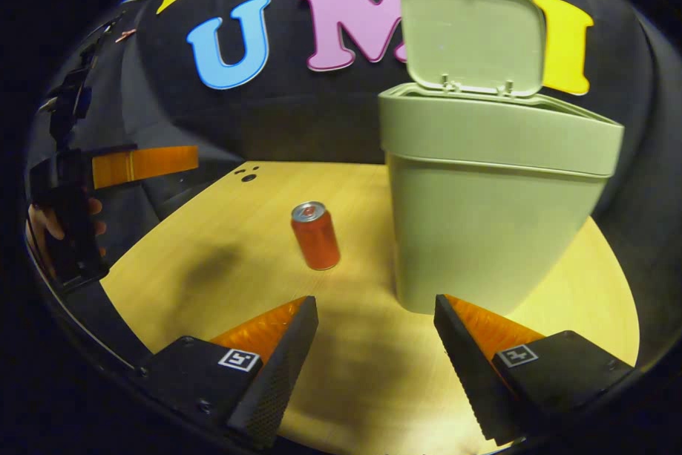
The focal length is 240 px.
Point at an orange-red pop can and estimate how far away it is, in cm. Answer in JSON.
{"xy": [315, 235], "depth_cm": 33.8}
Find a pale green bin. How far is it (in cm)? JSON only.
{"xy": [490, 208], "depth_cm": 16.3}
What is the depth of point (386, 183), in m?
0.616
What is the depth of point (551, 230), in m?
0.156
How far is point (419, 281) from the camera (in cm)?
24.4
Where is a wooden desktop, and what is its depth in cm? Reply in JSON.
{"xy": [230, 275], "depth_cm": 37.1}
